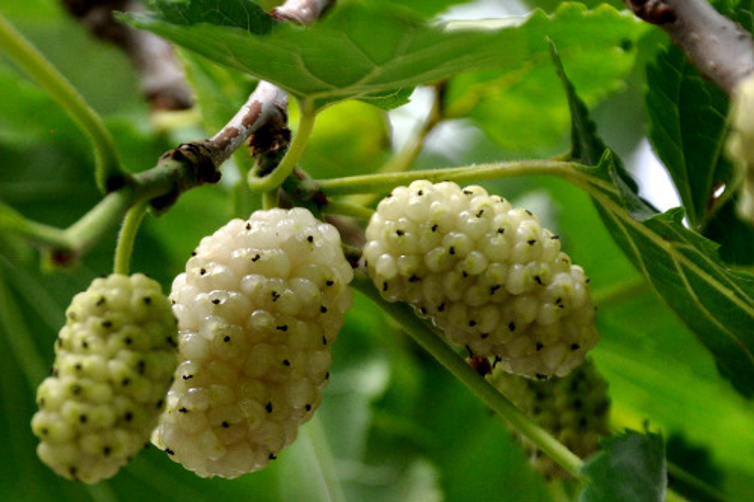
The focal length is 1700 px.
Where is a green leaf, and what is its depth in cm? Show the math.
Position in the image: (330, 49)
Endpoints: (121, 15), (517, 61)
Apparent size = √((517 - 121)² + (61 - 15)²) = 399 px
True size ≈ 3.7 cm
Depth = focal length · true size / apparent size = 1700 · 3.7 / 399 = 15.8 cm
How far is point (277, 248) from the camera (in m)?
0.162
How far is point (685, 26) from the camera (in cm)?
16.4
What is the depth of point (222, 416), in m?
0.159
